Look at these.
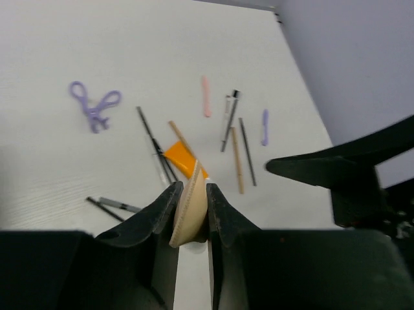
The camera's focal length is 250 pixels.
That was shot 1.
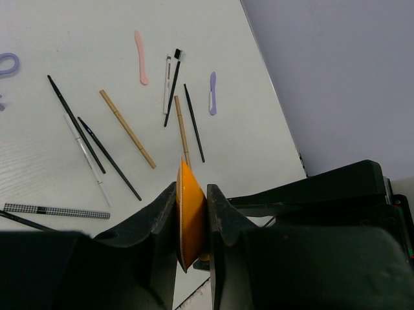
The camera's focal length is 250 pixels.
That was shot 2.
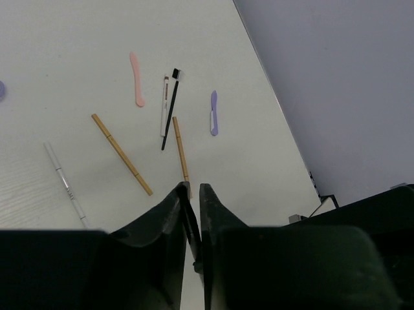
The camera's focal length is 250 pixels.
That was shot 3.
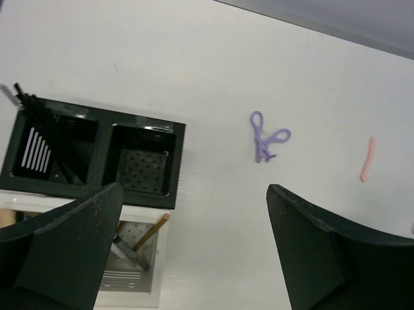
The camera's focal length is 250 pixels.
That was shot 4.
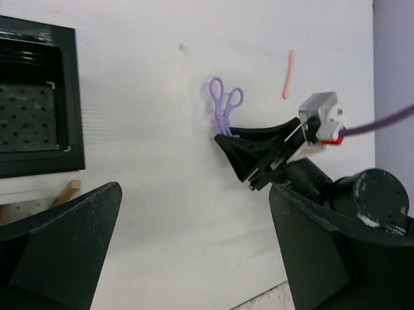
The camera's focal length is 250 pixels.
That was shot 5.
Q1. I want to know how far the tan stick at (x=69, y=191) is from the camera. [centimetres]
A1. approximately 16.6 centimeters

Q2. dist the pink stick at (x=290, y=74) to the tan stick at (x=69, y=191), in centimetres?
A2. approximately 47.0 centimeters

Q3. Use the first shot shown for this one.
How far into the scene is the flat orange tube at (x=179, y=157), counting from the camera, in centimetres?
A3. approximately 47.9 centimeters

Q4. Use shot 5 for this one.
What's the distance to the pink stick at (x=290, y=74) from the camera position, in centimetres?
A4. approximately 50.6 centimeters

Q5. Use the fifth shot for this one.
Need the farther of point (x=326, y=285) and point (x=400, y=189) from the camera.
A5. point (x=400, y=189)

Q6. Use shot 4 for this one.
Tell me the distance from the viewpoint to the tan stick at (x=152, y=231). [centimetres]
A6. approximately 29.1 centimeters

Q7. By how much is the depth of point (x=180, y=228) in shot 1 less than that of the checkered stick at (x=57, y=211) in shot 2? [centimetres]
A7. 23.3 centimeters

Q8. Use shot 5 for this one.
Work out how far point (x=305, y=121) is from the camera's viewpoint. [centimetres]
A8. approximately 25.6 centimeters

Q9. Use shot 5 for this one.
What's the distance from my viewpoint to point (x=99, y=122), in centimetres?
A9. approximately 31.4 centimeters

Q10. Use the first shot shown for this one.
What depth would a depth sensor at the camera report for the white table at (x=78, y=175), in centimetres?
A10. approximately 39.8 centimeters

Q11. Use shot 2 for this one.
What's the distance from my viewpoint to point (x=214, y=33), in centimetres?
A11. approximately 59.0 centimeters

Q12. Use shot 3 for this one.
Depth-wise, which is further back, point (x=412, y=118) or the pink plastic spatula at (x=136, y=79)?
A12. point (x=412, y=118)

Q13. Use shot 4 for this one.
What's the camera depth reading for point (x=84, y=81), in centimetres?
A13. approximately 42.0 centimeters

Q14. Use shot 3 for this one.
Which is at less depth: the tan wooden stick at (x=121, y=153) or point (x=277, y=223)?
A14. the tan wooden stick at (x=121, y=153)

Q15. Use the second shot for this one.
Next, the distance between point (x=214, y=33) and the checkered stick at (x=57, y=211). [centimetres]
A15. approximately 49.6 centimeters

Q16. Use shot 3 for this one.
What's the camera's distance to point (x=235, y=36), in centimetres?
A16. approximately 63.2 centimeters

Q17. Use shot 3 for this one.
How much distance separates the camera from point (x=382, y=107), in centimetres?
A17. approximately 56.0 centimeters

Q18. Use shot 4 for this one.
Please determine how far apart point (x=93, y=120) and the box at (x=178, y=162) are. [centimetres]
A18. approximately 10.9 centimeters

